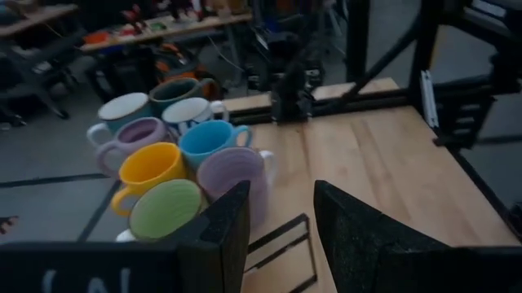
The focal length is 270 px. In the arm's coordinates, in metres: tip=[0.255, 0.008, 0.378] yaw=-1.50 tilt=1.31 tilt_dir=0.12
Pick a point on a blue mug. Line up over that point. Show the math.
Blue mug: at (213, 135)
Spot straight below the gripper: below the picture
Offset right in the picture ≈ -0.119 m
Offset up in the picture ≈ 0.289 m
Picture right, in the arm's axes = (cos(yaw), sin(yaw)) = (cos(-1.50), sin(-1.50)) = (0.071, -0.997)
Picture up, in the arm's axes = (-sin(yaw), cos(yaw)) = (0.997, 0.071)
Move = offset right × picture right + offset up × picture up = -0.119 × (0.071, -0.997) + 0.289 × (0.997, 0.071) = (0.280, 0.139) m
Goal = tip + move = (0.255, 0.008) + (0.280, 0.139) = (0.535, 0.147) m
Length of the move = √(0.280² + 0.139²) = 0.313 m
Lined up before the move (within 0.02 m)? 0.313 ≥ 0.02, so no
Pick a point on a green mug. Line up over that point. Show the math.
Green mug: at (173, 203)
Spot straight below the gripper: below the picture
Offset right in the picture ≈ -0.141 m
Offset up in the picture ≈ 0.137 m
Picture right, in the arm's axes = (cos(yaw), sin(yaw)) = (cos(-1.50), sin(-1.50)) = (0.071, -0.997)
Picture up, in the arm's axes = (-sin(yaw), cos(yaw)) = (0.997, 0.071)
Move = offset right × picture right + offset up × picture up = -0.141 × (0.071, -0.997) + 0.137 × (0.997, 0.071) = (0.127, 0.150) m
Goal = tip + move = (0.255, 0.008) + (0.127, 0.150) = (0.382, 0.158) m
Length of the move = √(0.127² + 0.150²) = 0.197 m
Lined up before the move (within 0.02 m)? 0.197 ≥ 0.02, so no
